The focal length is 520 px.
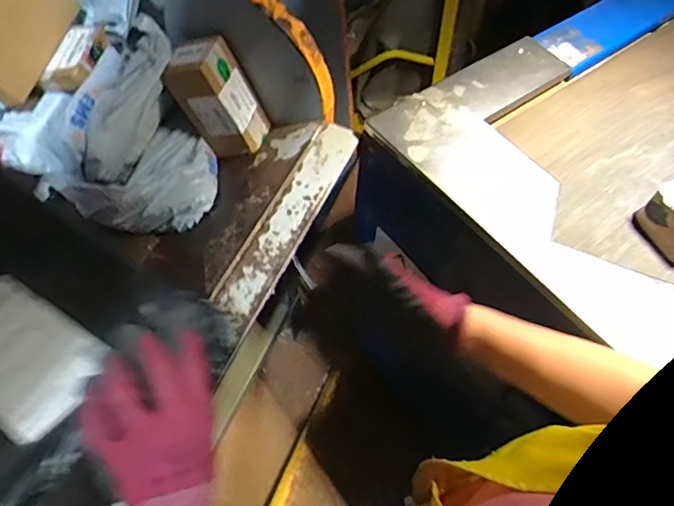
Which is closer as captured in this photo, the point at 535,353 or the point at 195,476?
the point at 195,476

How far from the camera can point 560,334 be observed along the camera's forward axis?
505 mm

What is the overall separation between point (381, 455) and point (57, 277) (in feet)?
3.305

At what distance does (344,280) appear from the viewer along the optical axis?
126.5cm

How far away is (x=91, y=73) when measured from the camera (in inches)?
29.11

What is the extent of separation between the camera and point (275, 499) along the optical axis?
1.302 meters

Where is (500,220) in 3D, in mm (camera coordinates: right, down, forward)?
(231, -45, 730)

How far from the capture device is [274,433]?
4.487 ft

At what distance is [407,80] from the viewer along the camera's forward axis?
178.1 centimetres

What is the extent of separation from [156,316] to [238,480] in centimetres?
104.7

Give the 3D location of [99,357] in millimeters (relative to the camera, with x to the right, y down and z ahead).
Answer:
(-173, 77, 393)

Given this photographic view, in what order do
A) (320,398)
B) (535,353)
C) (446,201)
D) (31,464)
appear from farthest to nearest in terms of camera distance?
(320,398) → (446,201) → (535,353) → (31,464)

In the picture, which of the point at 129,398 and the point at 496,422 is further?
the point at 496,422

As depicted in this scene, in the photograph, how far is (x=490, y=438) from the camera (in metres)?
1.182

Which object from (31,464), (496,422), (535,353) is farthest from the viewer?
(496,422)

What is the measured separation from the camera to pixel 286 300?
4.206ft

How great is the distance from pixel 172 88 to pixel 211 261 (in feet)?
0.915

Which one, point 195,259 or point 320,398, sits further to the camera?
point 320,398

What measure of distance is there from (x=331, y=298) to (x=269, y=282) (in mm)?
586

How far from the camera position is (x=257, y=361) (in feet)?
4.157

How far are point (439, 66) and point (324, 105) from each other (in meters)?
0.971

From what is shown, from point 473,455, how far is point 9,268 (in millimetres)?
1056

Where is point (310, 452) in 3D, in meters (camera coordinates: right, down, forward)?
(-0.066, 0.504, 1.334)
